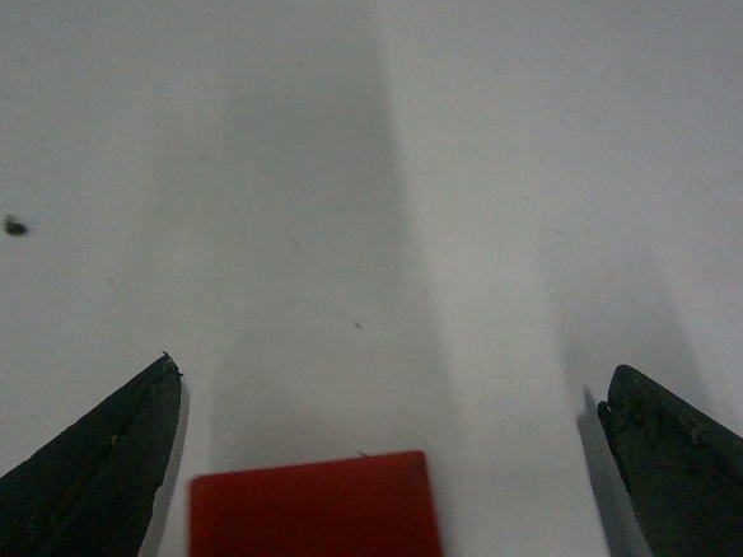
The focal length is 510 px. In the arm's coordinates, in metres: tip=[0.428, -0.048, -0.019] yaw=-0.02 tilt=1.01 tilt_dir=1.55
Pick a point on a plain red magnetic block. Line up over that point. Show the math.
Plain red magnetic block: pixel (363, 506)
Spot straight below the gripper: (390, 389)
Gap right in the image ≈ -0.007 m
Gap up in the image ≈ -0.023 m
Image right, in the arm's axes = (cos(yaw), sin(yaw)) = (cos(-0.02), sin(-0.02)) = (1.000, -0.020)
Image up, in the arm's axes = (-sin(yaw), cos(yaw)) = (0.020, 1.000)
Move = gap right × image right + gap up × image up = -0.007 × (1.000, -0.020) + (-0.023) × (0.020, 1.000) = (-0.007, -0.023) m
New position = tip + move = (0.428, -0.048) + (-0.007, -0.023) = (0.421, -0.071) m
Distance to move = √((-0.007)² + (-0.023)²) = 0.024 m
Lined up already (within 0.02 m)? 0.024 ≥ 0.02, so no
